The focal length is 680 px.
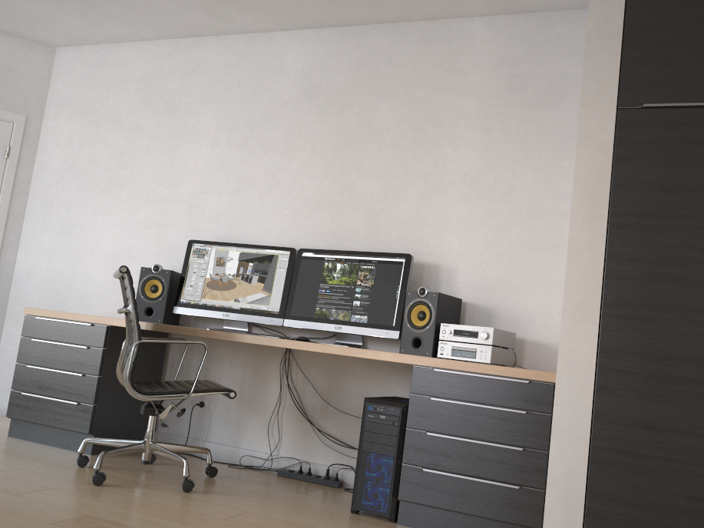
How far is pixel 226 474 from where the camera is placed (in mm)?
3636

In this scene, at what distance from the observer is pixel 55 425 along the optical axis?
377cm

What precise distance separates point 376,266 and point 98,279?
2.05m

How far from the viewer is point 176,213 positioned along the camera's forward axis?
14.6ft

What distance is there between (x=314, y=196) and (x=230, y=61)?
1166mm

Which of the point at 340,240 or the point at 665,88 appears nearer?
the point at 665,88

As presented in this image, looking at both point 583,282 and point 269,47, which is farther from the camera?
point 269,47

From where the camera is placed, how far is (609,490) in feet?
8.79

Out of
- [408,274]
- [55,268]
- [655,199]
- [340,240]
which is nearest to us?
[655,199]

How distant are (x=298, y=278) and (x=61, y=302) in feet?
6.14

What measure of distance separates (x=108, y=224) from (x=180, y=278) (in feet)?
2.90

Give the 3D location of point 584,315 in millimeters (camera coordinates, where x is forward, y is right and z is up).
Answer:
(2821, 966, -215)

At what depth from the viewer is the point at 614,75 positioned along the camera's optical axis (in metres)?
2.94

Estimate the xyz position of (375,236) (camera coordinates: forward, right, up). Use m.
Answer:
(3.89, 0.14, 0.16)

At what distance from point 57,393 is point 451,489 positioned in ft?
7.43

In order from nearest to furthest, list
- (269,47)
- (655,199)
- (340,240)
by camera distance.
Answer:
(655,199) < (340,240) < (269,47)

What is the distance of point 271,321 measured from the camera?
3879 millimetres

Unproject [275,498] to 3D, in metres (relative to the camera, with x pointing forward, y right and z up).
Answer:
(3.22, -0.36, -1.11)

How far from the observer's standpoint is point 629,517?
264 centimetres

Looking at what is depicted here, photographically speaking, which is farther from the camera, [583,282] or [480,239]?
[480,239]

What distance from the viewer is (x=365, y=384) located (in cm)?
376

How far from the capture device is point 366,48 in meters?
4.11

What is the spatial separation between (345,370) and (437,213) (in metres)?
1.02
